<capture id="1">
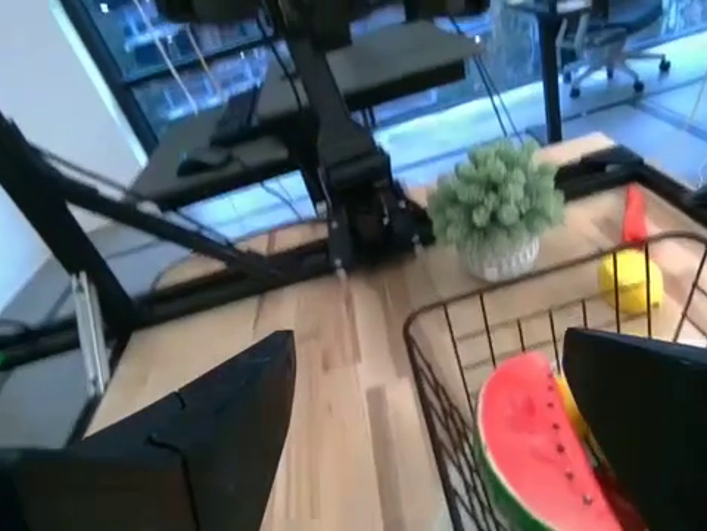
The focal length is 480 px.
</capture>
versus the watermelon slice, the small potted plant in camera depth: farther
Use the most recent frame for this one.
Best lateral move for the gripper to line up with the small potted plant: right.
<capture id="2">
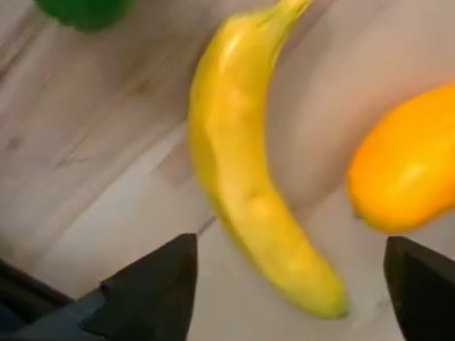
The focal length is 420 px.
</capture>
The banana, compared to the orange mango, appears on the left side in the image.
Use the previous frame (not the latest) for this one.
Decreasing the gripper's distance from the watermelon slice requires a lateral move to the right.
